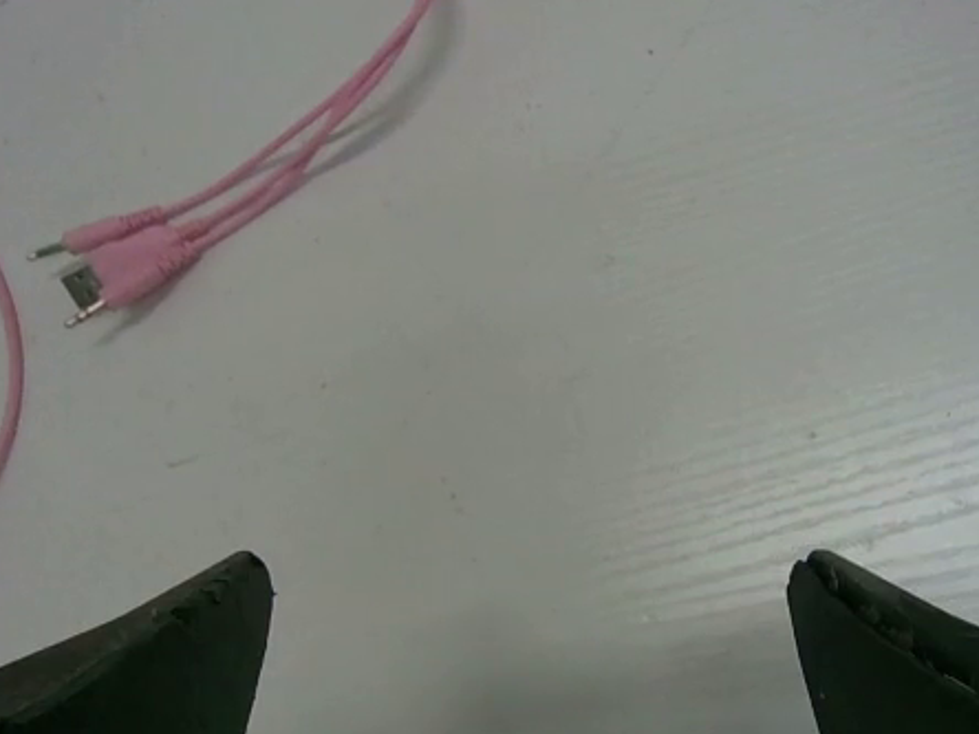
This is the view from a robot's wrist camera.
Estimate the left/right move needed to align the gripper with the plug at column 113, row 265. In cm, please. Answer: 14.1 cm to the left
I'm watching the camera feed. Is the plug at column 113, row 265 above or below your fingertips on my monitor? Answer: above
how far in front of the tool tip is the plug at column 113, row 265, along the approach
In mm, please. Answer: 156 mm
